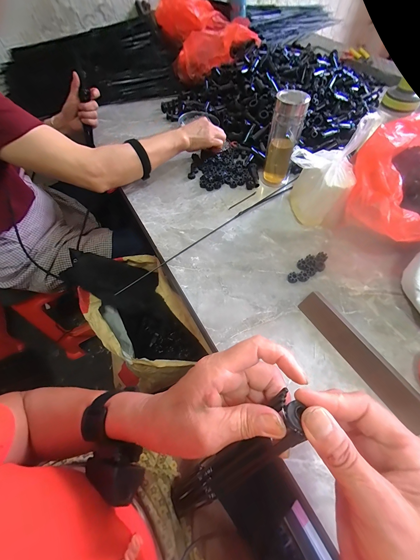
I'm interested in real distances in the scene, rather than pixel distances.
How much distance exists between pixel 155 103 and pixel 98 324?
2.556 feet

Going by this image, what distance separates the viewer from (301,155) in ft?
1.37

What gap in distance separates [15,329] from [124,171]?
110.8 centimetres

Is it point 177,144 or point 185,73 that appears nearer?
point 177,144

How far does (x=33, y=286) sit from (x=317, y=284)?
0.75 m

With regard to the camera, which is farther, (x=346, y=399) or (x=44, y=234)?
(x=44, y=234)

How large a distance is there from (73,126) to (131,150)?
374 millimetres

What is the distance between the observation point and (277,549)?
76.6 centimetres

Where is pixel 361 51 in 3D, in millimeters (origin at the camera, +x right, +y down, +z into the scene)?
(642, -967, 1011)

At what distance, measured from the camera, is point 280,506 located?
0.44 meters

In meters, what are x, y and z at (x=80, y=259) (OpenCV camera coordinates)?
(-0.352, -0.057, 0.648)

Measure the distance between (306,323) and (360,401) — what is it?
0.23 metres

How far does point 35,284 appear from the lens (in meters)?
0.68

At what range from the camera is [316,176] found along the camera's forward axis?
1.506 ft

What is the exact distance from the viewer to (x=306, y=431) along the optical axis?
15.9cm

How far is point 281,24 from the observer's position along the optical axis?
1180 mm

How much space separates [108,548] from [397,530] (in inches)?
8.30

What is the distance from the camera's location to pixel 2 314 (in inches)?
43.60

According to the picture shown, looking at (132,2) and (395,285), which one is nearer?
(395,285)

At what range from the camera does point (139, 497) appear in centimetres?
35.5

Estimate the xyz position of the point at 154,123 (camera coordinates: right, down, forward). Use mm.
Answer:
(-177, -501, 765)

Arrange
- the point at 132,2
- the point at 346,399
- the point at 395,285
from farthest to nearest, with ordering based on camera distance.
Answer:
the point at 132,2
the point at 395,285
the point at 346,399

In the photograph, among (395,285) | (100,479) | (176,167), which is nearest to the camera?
(100,479)
